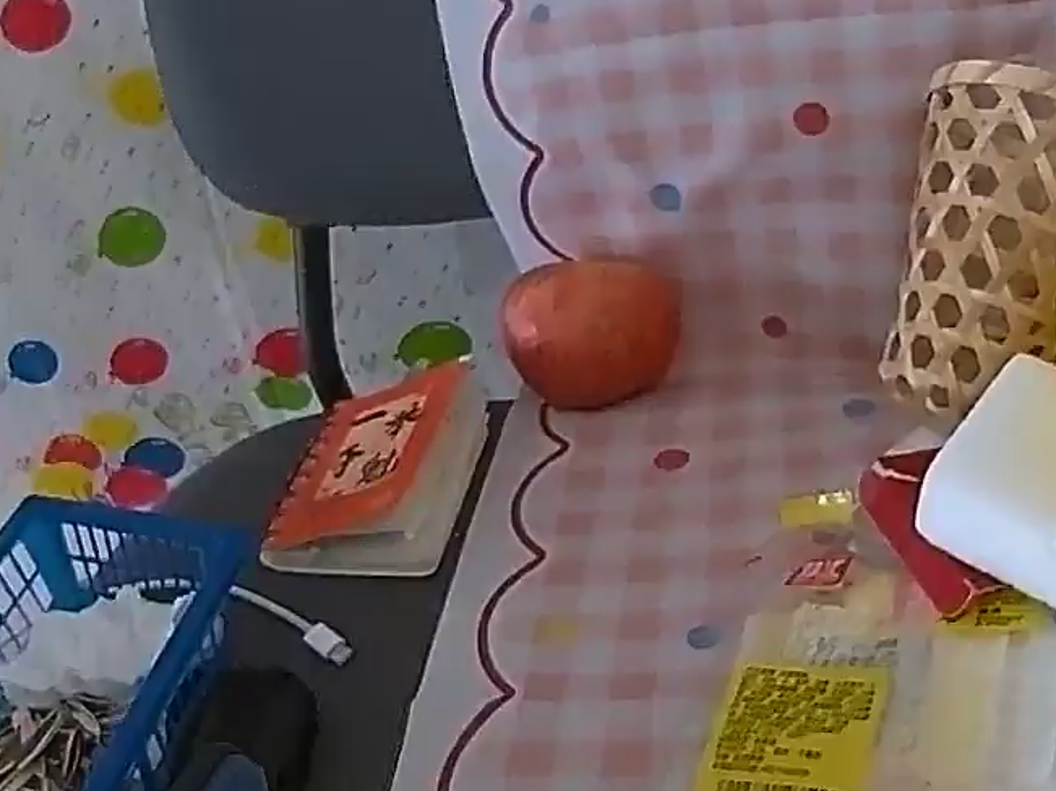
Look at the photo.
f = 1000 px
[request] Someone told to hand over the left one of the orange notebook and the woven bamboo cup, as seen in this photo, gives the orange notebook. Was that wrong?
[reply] no
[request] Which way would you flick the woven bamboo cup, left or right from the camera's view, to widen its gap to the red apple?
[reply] right
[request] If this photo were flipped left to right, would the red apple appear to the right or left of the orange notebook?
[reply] left
